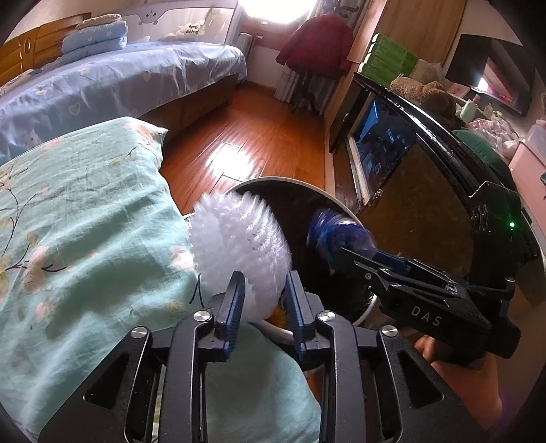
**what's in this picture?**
a hand-held black gripper is reaching out in a bedroom, with a blurry white crumpled thing near its jaws and a dark round container behind it.

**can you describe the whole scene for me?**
it's a bedroom with a shiny reddish wood floor and a bed at the back with folded towels on it. a pale green flowered cloth covers the surface on the left, and a dark round container sits in the middle with a blurry white thing in front of it. a hand holds a black gripper from the right, near a dark cabinet with stuff piled on top.

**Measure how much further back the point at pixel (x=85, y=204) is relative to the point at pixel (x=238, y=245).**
around 28mm

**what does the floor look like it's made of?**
polished reddish-brown wood

